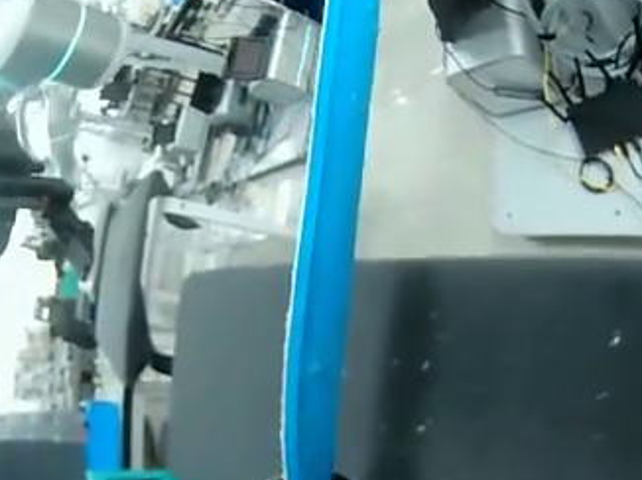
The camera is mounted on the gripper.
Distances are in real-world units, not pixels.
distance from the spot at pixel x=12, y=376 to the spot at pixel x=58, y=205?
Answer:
5.561 m
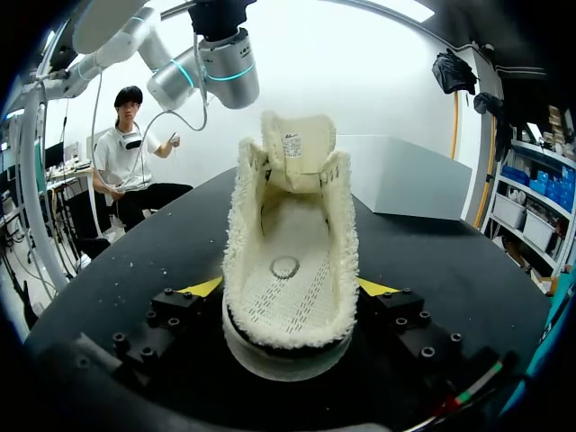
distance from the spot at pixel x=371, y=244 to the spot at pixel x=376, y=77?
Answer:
1.475 m
